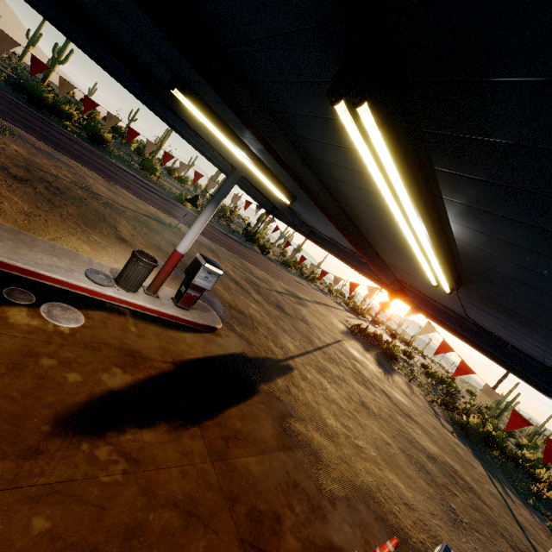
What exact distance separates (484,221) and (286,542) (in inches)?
190

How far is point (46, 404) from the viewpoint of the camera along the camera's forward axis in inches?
134

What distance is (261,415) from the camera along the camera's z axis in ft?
20.5

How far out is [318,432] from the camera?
7.36 metres

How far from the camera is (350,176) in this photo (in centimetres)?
289

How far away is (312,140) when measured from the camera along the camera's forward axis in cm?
274

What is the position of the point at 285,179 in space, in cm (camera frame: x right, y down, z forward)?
(17, -180, 516)

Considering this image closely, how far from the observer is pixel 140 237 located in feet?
35.3

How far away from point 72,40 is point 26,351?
255 inches

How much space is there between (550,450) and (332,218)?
15.9 feet

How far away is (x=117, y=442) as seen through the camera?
3574mm

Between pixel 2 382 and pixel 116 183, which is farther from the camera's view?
pixel 116 183

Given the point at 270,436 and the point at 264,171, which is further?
the point at 270,436

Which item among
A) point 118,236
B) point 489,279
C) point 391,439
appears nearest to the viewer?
point 489,279

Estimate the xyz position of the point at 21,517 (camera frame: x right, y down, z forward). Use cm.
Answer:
(-225, 214, 245)

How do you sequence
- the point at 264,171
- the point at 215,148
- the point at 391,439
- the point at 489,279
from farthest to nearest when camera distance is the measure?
1. the point at 391,439
2. the point at 215,148
3. the point at 264,171
4. the point at 489,279

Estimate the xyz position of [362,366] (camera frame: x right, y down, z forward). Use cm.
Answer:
(552, 574, 1758)

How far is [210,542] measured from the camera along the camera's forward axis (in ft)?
10.7

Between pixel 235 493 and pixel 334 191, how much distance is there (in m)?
4.62

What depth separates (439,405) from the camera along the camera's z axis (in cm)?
2495

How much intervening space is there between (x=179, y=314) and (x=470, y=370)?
6628 mm

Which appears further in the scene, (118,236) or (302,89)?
(118,236)

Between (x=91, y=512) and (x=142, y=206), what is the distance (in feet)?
47.9
